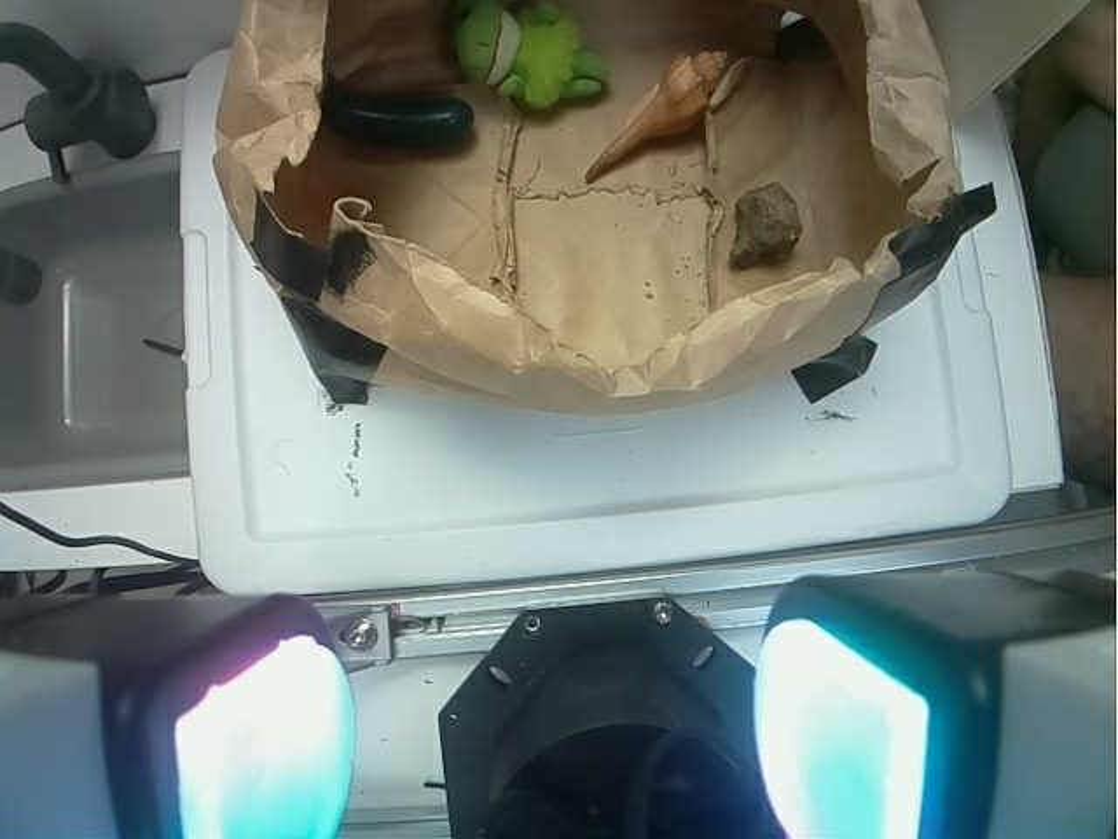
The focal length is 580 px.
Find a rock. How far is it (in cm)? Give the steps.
Position in the image: (767, 226)
Edges: (766, 184), (766, 264)
Size in the image = 264 - 184 = 80 px
Physical size ~ 3.8 cm
Depth = focal length * physical size / size in the image = 580 * 3.8 / 80 = 27.6 cm
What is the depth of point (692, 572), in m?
0.28
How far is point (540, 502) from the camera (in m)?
0.28
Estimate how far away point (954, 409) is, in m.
0.28
